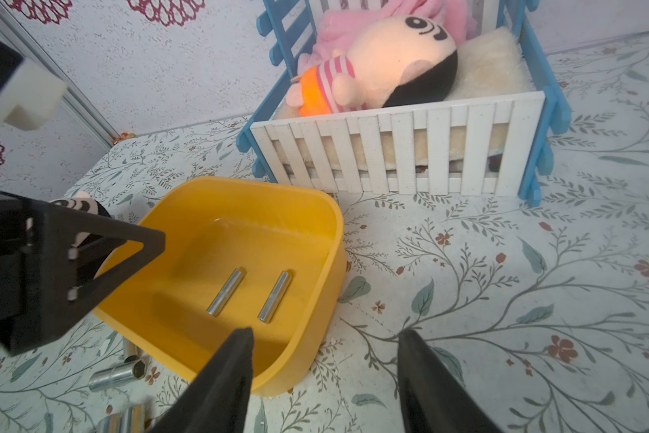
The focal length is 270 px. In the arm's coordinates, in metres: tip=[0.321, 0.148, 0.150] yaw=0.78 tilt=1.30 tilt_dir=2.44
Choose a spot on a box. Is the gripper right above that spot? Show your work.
Box: at (316, 289)
Spot straight below the gripper: (383, 425)
Gap right in the picture ≈ -0.028 m
Gap up in the picture ≈ 0.061 m
Picture right, in the arm's axes = (cos(yaw), sin(yaw)) = (cos(0.78), sin(0.78)) = (0.711, 0.703)
Picture up, in the arm's axes = (-sin(yaw), cos(yaw)) = (-0.703, 0.711)
Move = gap right × picture right + gap up × picture up = -0.028 × (0.711, 0.703) + 0.061 × (-0.703, 0.711) = (-0.063, 0.024) m
New position = tip + move = (0.321, 0.148) + (-0.063, 0.024) = (0.258, 0.172) m
Length of the move = √((-0.063)² + 0.024²) = 0.067 m
Lined up (within 0.02 m)? 0.067 ≥ 0.02, so no
